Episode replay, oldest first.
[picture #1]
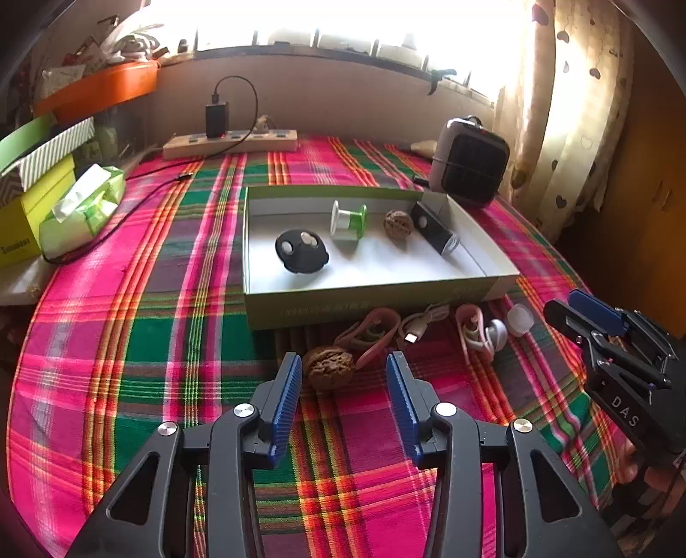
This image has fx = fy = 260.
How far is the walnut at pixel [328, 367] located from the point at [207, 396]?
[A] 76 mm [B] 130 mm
[A]
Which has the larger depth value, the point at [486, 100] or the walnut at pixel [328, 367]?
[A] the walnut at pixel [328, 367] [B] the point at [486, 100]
[B]
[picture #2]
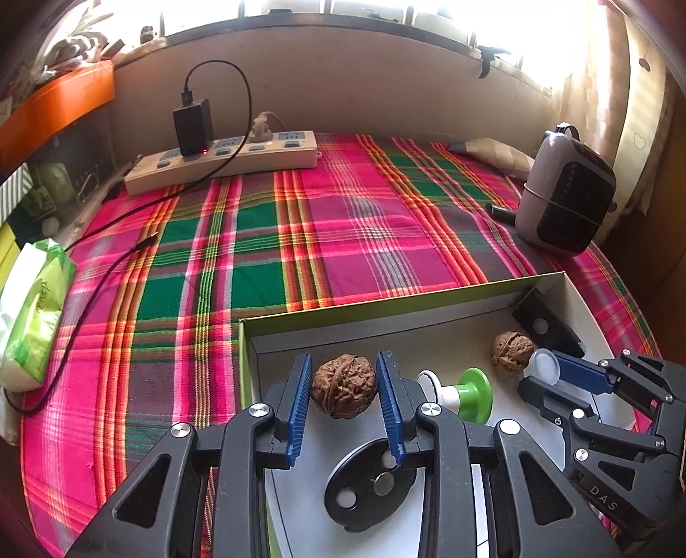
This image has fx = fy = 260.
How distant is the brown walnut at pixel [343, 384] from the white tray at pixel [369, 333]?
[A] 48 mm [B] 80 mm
[A]
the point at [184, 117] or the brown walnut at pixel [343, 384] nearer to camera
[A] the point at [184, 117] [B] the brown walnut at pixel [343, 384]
[B]
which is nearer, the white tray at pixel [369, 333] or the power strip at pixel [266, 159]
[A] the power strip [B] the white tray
[B]
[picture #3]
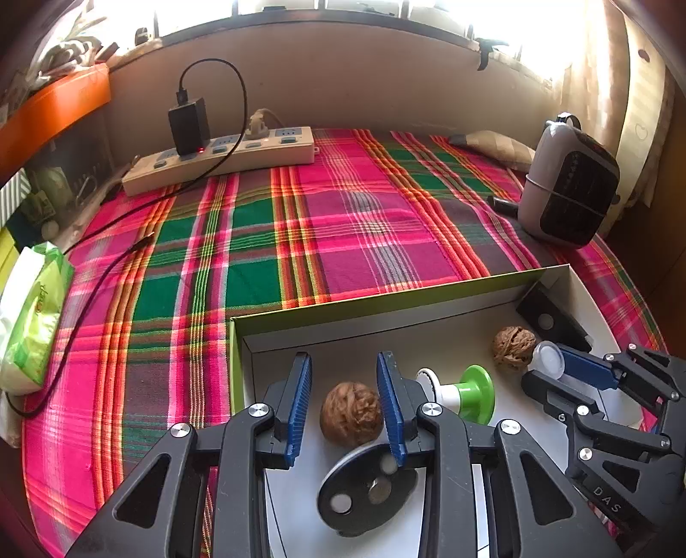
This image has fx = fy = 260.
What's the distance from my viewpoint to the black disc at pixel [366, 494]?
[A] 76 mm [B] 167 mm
[A]
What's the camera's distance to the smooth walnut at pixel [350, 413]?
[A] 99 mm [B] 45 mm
[A]
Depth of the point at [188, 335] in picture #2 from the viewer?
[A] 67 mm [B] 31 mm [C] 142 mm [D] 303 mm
[C]
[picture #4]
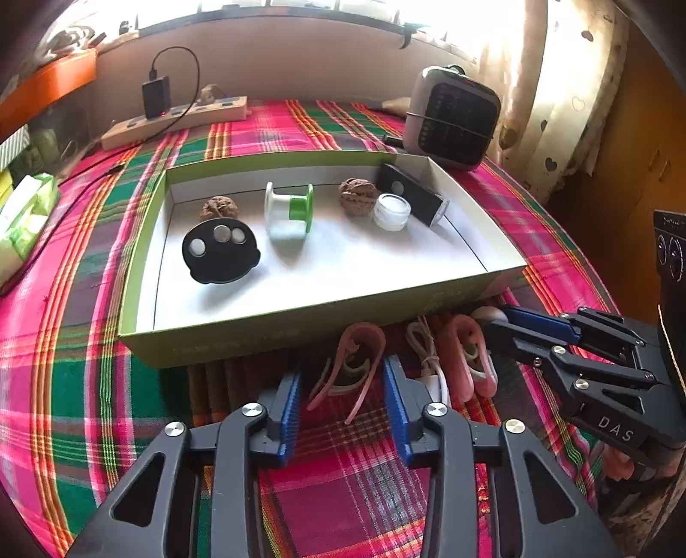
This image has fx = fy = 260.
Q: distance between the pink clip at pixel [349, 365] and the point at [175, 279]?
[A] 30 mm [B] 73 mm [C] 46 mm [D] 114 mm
[D]
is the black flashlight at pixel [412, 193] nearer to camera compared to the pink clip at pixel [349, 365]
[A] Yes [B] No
[B]
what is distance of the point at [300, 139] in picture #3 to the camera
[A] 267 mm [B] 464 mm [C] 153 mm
[A]
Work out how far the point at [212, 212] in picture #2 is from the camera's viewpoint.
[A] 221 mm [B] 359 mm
[A]
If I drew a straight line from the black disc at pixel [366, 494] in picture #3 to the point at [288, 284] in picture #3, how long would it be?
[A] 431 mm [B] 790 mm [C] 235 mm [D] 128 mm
[D]
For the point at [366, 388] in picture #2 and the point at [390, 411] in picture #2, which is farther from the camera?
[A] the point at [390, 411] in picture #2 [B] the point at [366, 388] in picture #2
[B]
